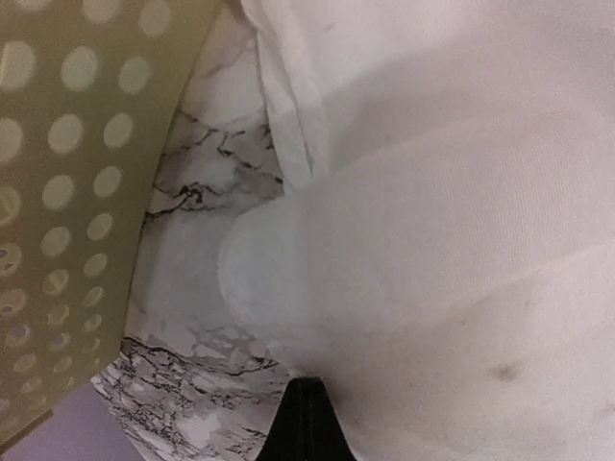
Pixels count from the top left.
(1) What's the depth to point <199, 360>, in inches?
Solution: 4.4 in.
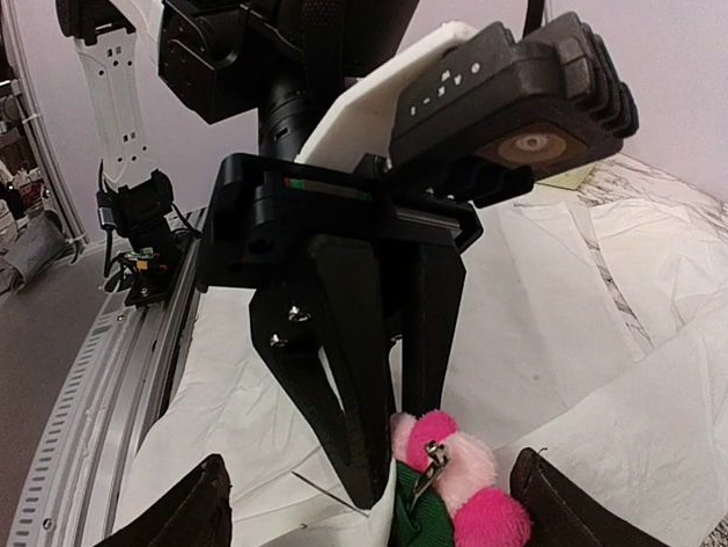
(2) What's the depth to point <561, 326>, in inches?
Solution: 10.7 in.
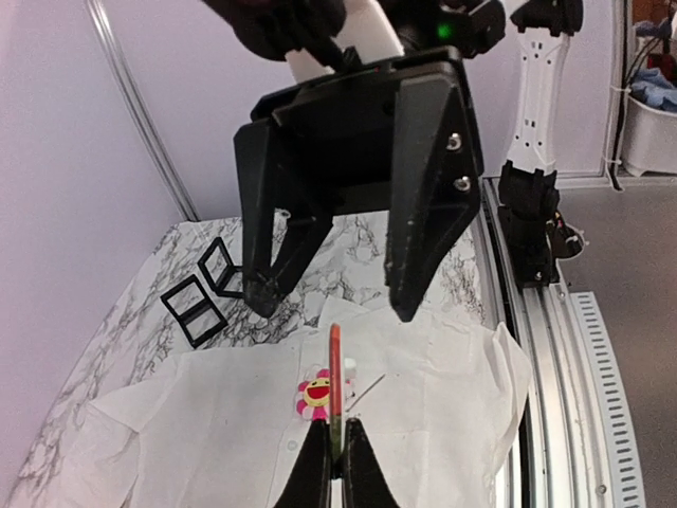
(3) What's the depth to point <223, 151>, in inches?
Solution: 31.0 in.
